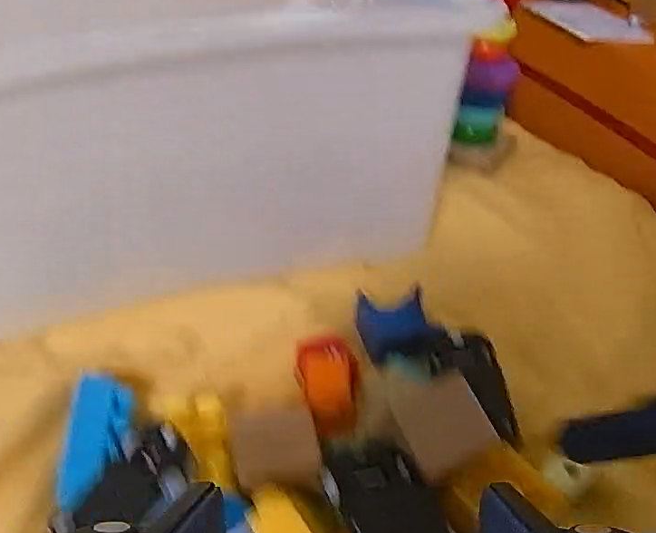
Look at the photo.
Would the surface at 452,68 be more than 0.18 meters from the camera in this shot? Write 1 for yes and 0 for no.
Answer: 1
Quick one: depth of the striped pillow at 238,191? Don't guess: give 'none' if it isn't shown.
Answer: none
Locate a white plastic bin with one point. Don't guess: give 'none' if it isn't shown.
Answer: 170,153
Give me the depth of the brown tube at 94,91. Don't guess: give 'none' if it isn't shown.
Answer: none
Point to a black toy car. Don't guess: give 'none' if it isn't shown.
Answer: 397,516
